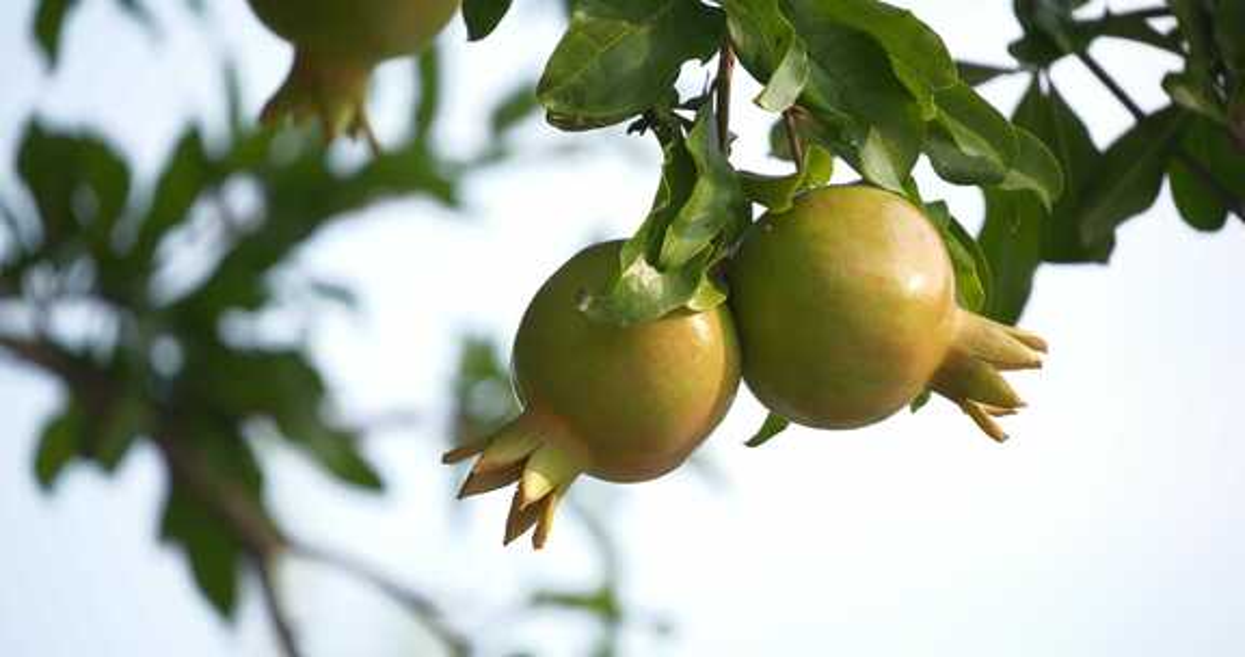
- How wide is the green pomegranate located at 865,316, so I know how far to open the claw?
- 6.8 cm.
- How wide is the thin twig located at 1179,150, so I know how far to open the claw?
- 0.5 cm.
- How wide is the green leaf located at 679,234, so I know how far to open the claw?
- 2.3 cm.
